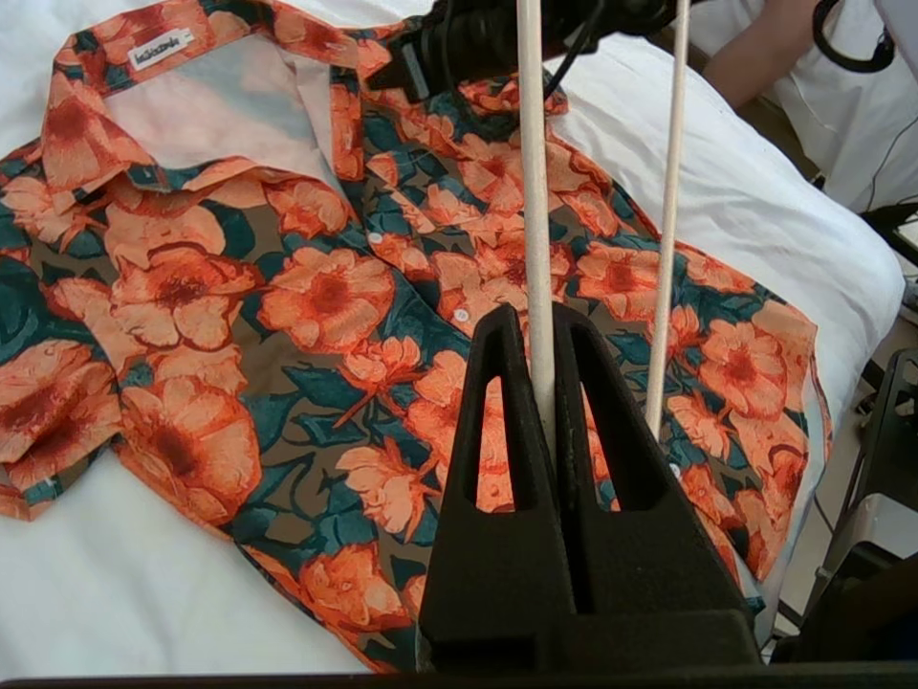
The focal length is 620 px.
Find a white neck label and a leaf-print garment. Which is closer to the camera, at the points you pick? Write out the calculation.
White neck label: pixel (174, 41), depth: about 54.1 cm
Leaf-print garment: pixel (191, 295), depth: about 44.7 cm
Compare the depths: 44.7 < 54.1
Answer: leaf-print garment
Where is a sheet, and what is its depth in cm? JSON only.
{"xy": [89, 591], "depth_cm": 34.2}
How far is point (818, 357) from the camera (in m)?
0.616
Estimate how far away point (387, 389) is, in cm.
45.7
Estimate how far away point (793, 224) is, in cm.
70.2
